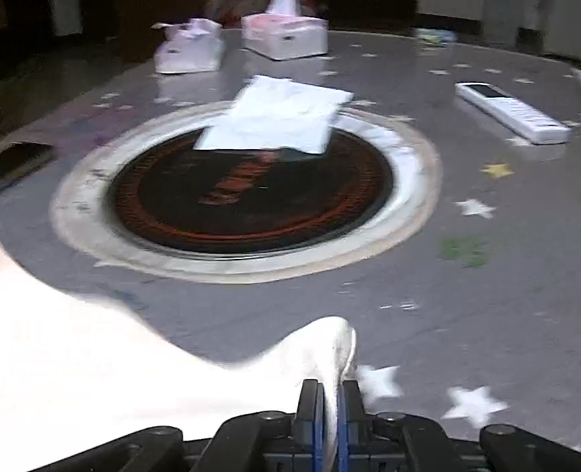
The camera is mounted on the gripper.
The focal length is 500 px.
Kindly provide the distance between the surface at <40, 418> and the surface at <422, 201>. Answer: My estimate is 27.8 cm.
camera to the surface at <559, 11> distance pls Answer: 343.5 cm or so.
What distance is the surface at <40, 418> from the camera at? Answer: The depth is 18.0 cm.
Compute the depth of the surface at <125, 79> in camera coordinates. Answer: Estimated at 66.7 cm.
Work out how far the surface at <422, 201> is from the camera's viewpoint. Answer: 34.7 cm from the camera.
Say the depth of the surface at <164, 267>. Answer: The surface at <164, 267> sits about 29.6 cm away.
Which of the surface at <319, 254> and the surface at <545, 464> is the camera farther from? Answer: The surface at <319, 254> is deeper.
